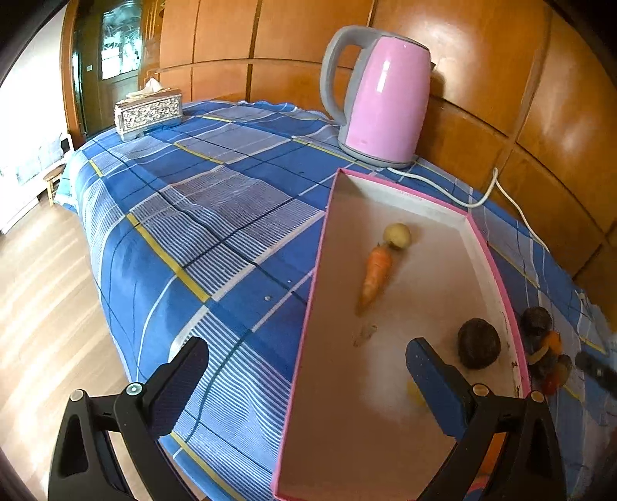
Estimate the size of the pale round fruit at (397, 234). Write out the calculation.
True size ≈ 2.5 cm
Endpoints: (397, 222), (397, 249)
Size in the image = 249 − 222 = 27 px
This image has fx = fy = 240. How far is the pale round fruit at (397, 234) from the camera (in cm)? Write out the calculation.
Depth = focal length × true size ÷ size in the image = 240 × 2.5 ÷ 27 = 22.2 cm
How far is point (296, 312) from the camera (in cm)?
16.2
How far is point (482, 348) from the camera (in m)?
0.135
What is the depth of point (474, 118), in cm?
33.8
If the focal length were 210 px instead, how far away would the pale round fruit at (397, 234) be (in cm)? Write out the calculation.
Depth = focal length × true size ÷ size in the image = 210 × 2.5 ÷ 27 = 19.4 cm
